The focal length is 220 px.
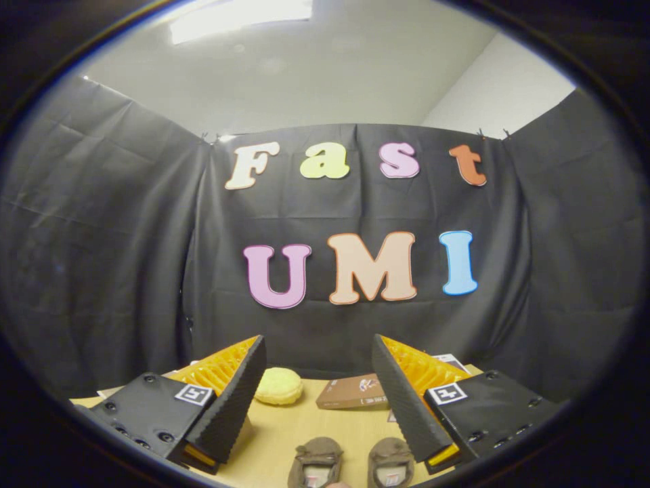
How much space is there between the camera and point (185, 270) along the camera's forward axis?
91.6 cm

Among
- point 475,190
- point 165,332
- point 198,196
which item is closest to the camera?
point 165,332

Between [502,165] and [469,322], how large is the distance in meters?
0.925

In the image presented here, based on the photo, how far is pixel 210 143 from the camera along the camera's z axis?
47.83 inches

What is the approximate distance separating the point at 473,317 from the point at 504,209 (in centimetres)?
58.0

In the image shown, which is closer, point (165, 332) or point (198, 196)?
point (165, 332)

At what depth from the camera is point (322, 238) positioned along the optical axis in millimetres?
935

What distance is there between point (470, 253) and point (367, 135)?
2.749ft

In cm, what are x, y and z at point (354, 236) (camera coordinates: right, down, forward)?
(12.2, -3.7, 91.3)

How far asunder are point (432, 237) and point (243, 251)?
84.1cm

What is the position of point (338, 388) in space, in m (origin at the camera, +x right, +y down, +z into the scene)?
(0.039, 0.498, 0.537)

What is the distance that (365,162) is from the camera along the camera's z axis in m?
0.996

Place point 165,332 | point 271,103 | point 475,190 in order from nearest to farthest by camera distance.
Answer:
point 165,332
point 475,190
point 271,103

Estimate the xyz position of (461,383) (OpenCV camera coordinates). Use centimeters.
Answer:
(5.8, 6.7, 6.2)

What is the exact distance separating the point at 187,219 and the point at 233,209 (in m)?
0.253

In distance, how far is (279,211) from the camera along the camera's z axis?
1003 mm

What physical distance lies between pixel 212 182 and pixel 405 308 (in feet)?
3.989

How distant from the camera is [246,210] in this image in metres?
1.038

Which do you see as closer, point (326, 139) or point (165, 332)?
point (165, 332)

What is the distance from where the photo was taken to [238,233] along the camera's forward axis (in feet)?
3.329

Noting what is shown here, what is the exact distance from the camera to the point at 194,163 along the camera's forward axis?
1083 mm

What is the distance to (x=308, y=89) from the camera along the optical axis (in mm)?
1645

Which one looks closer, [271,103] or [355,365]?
[355,365]
